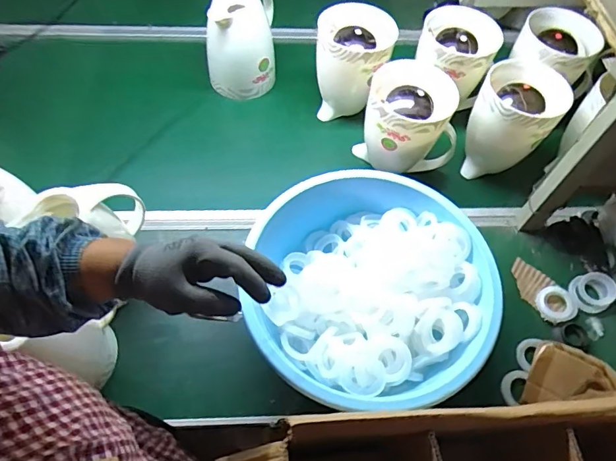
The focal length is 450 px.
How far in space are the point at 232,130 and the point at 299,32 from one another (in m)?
0.294

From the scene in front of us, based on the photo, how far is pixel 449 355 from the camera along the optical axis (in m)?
0.650

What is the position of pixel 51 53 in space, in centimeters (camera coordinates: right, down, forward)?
(-66.7, -46.3, 117.8)

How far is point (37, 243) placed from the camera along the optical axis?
410 millimetres

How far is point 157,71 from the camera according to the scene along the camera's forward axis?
1.144m

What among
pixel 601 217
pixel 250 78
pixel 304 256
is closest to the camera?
pixel 304 256

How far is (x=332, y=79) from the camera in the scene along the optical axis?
917 millimetres

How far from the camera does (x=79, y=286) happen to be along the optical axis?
1.398ft

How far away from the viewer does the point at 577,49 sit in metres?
0.912

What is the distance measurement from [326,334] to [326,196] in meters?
0.231

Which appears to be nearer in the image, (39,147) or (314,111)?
(314,111)

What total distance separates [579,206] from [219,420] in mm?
765

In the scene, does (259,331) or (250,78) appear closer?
(259,331)

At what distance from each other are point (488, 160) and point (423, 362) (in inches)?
17.84

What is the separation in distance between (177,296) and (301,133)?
2.124 feet

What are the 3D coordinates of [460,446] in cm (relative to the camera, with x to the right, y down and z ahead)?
(18.9, 26.7, 56.0)

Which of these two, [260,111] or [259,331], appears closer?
[259,331]

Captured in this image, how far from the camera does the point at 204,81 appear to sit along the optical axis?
1.060 m

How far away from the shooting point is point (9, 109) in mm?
1323

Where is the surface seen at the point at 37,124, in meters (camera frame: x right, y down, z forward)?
(-0.808, -0.319, 1.355)

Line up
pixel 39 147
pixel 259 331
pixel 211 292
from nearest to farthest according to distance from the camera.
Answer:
pixel 211 292 → pixel 259 331 → pixel 39 147

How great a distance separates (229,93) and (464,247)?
2.035 feet

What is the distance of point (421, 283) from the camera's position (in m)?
0.680
